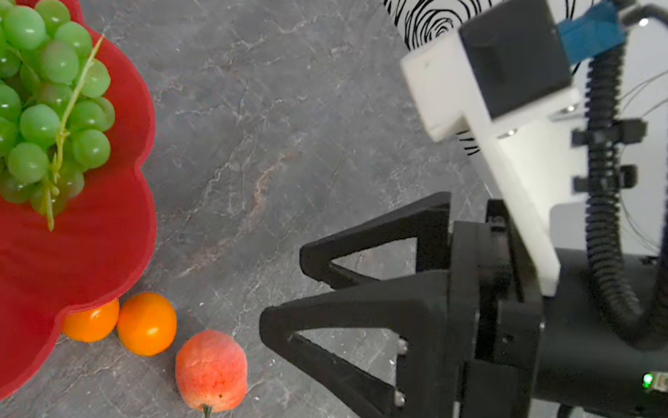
### How far back from the lens is point (7, 9)? [centimeters] Roughly is fine.
22 centimetres

### how about point (131, 57), is it farther than 63 centimetres from the camera
No

### Note to self: check how much farther point (259, 4) is from the camera than point (208, 255). [centimeters] Roughly is fine.
16 centimetres

### At what distance from the camera does point (25, 256) appear? [centimeters] Roughly is fine.
23 centimetres

